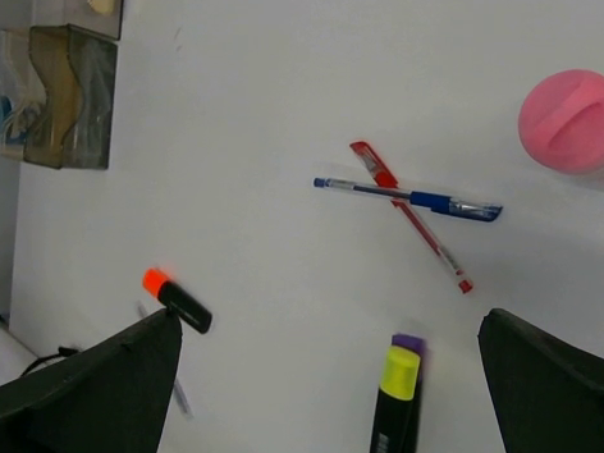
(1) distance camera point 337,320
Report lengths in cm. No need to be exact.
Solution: 43 centimeters
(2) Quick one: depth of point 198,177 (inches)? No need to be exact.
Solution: 21 inches
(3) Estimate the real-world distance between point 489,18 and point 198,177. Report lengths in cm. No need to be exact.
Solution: 32 centimeters
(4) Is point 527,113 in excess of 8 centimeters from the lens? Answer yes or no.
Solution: Yes
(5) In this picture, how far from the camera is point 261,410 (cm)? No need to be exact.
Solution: 49 centimeters
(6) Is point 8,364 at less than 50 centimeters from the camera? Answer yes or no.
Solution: No
